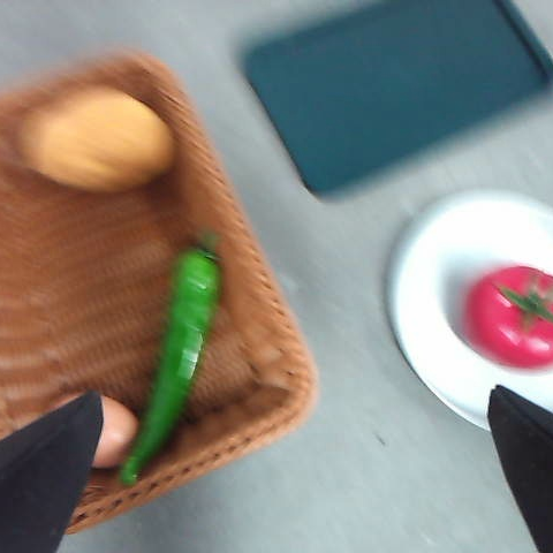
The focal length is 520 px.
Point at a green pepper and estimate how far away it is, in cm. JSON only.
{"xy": [198, 271], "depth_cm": 37.5}
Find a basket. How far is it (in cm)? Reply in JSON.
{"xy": [57, 271], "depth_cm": 40.2}
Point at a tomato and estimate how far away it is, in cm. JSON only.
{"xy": [521, 313], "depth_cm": 36.4}
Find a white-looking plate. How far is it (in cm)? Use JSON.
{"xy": [471, 233], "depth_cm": 44.4}
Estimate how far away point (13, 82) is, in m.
0.454
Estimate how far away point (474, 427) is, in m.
0.404
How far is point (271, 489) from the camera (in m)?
0.379
